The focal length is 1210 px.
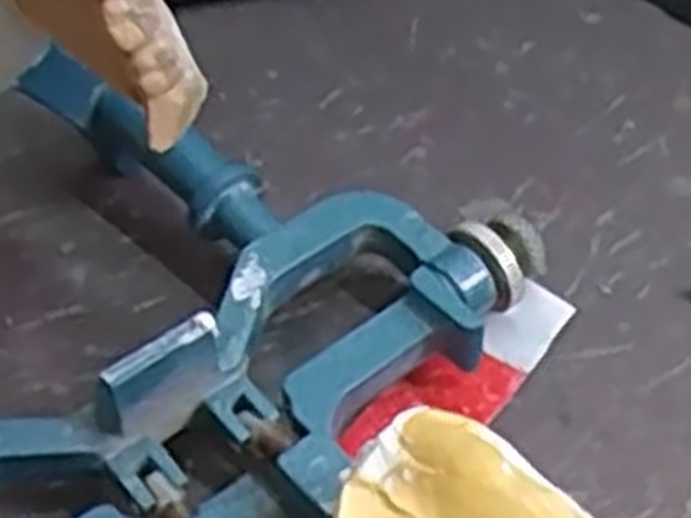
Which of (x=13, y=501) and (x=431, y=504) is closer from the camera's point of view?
(x=431, y=504)

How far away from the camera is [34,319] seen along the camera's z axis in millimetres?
247

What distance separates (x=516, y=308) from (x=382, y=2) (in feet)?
0.385

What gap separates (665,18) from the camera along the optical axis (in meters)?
0.310

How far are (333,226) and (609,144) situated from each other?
0.080 m

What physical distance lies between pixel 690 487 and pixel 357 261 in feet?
0.257

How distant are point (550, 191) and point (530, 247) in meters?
0.038

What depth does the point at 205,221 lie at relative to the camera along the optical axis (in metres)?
0.237

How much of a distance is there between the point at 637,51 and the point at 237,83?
0.101m

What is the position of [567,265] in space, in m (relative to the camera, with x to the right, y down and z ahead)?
(0.047, 0.001, 0.252)

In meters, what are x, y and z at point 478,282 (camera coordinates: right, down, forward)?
(0.025, 0.004, 0.227)

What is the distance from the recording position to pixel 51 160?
276 millimetres

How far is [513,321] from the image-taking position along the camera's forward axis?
232mm

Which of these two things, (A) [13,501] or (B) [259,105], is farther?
(B) [259,105]

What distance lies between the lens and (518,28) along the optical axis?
0.308 meters

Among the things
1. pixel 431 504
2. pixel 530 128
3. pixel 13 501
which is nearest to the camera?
pixel 431 504

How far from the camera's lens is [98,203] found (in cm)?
26.7

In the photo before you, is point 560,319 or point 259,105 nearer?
point 560,319

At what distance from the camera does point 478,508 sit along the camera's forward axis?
0.536 feet

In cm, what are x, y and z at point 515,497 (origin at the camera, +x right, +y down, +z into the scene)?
(2.3, 3.2, 16.3)

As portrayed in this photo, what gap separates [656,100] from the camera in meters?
0.287

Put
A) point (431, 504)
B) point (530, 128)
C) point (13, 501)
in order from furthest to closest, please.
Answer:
point (530, 128)
point (13, 501)
point (431, 504)

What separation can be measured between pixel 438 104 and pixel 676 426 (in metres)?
0.101
